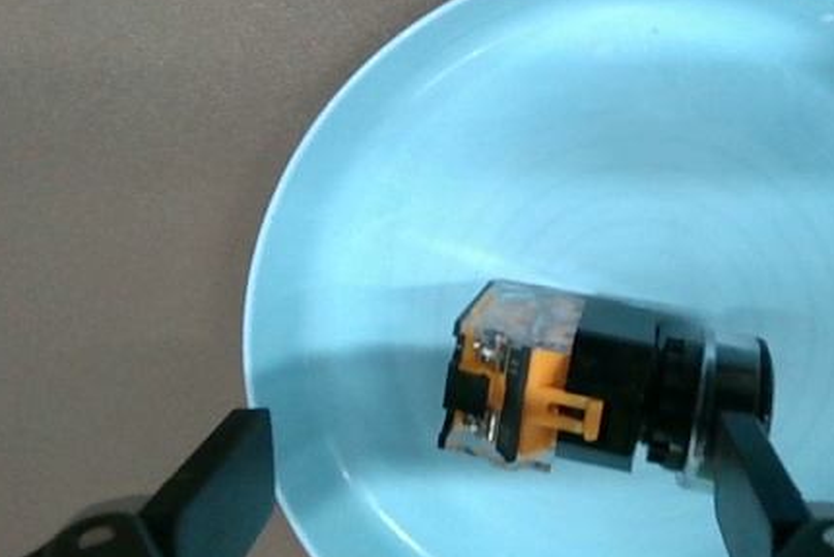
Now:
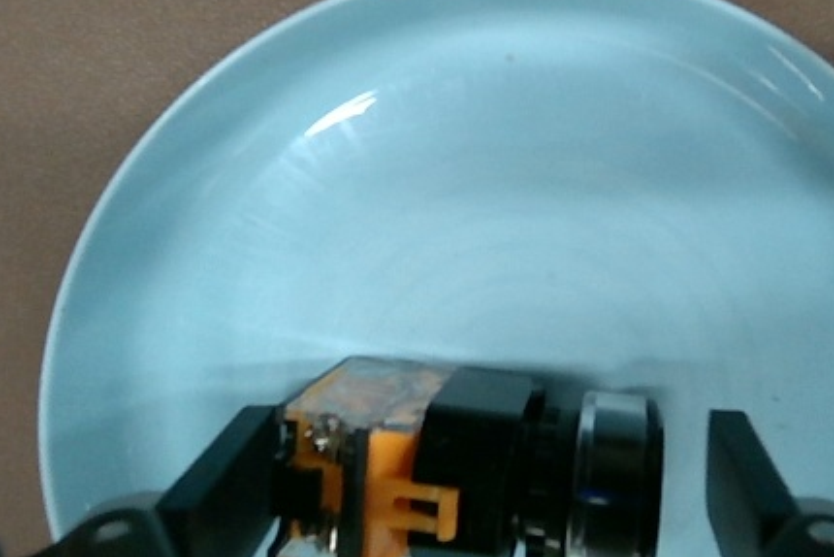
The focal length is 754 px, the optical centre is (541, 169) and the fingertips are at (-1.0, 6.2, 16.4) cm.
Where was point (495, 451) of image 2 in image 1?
[634, 373]
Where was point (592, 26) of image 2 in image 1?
[731, 9]
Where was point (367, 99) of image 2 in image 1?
[526, 60]
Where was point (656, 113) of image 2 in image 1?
[779, 89]
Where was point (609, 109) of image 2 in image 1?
[738, 83]
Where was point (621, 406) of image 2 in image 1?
[737, 342]
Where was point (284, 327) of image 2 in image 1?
[439, 249]
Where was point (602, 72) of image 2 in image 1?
[735, 50]
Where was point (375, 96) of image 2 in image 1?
[533, 56]
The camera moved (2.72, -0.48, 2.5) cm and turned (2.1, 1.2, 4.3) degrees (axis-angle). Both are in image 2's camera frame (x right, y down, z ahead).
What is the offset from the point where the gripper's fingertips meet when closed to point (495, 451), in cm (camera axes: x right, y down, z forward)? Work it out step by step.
In image 1: (634, 373)
Lens distortion: small
Without the rotation = (634, 373) rotated by (-2.1, -1.2, -4.3) degrees = (635, 395)
Disparity in x = 635 − 495 = 140 px
Pixels from centre = 635 − 541 = 94 px
Depth = (focal length × move right − pixels from centre × move ahead) ÷ disparity = (754 × 2.72 − 94 × 2.5) ÷ 140 = (2050.88 − 235) ÷ 140 = 1815.88 ÷ 140 = 13.0 cm
Right of the camera = (x − centre x) × depth ÷ focal length = (495 − 541) × 13.0 ÷ 754 = -0.8 cm
Down from the camera = (y − centre y) × depth ÷ focal length = (451 − 169) × 13.0 ÷ 754 = 4.9 cm
Offset = (right, down, depth) − fingertips = (-0.8, 4.9, 13.0) − (-1.0, 6.2, 16.4) = (0.2, -1.3, -3.4) cm
Between the fingers? maybe
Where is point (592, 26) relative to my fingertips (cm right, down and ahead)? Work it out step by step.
In image 1: (731, 9)
Lens distortion: small
Without the rotation = (731, 9) rotated by (-2.1, -1.2, -4.3) degrees = (702, 25)
Disparity in x = 702 − 592 = 110 px
Pixels from centre = 702 − 541 = 161 px
Depth = (focal length × move right − pixels from centre × move ahead) ÷ disparity = (754 × 2.72 − 161 × 2.5) ÷ 110 = (2050.88 − 402.5) ÷ 110 = 1648.38 ÷ 110 = 15.0 cm
Right of the camera = (x − centre x) × depth ÷ focal length = (592 − 541) × 15.0 ÷ 754 = 1.0 cm
Down from the camera = (y − centre y) × depth ÷ focal length = (26 − 169) × 15.0 ÷ 754 = -2.8 cm
Offset = (right, down, depth) − fingertips = (1.0, -2.8, 15.0) − (-1.0, 6.2, 16.4) = (2.0, -9.0, -1.4) cm
Between the fingers? no
